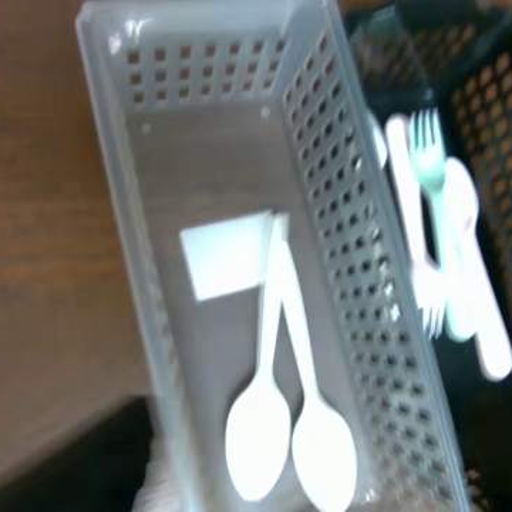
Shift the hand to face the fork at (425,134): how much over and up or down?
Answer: right by 0.083 meters; up by 0.007 meters
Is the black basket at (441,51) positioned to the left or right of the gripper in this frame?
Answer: right
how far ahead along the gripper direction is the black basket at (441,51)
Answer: approximately 0.261 meters
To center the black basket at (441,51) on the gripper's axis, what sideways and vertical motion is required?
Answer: right by 0.089 meters; up by 0.060 meters
